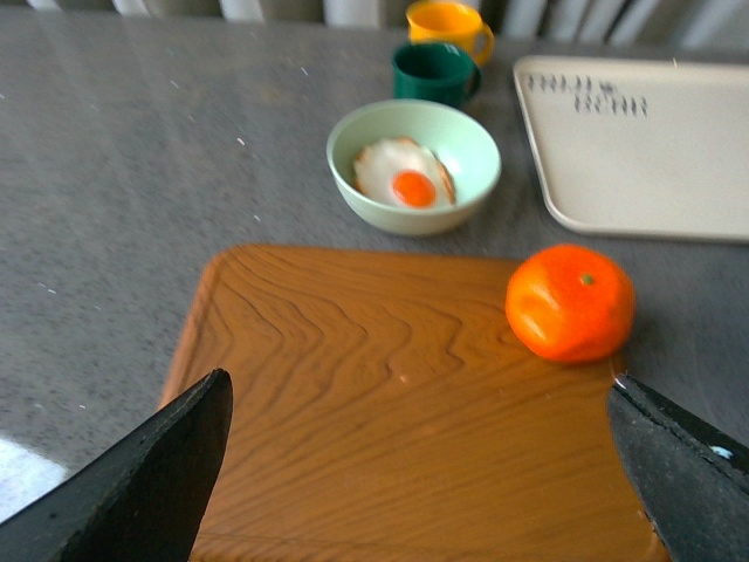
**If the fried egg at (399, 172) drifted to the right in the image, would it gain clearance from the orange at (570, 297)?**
no

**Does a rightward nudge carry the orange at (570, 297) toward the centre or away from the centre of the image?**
away from the centre

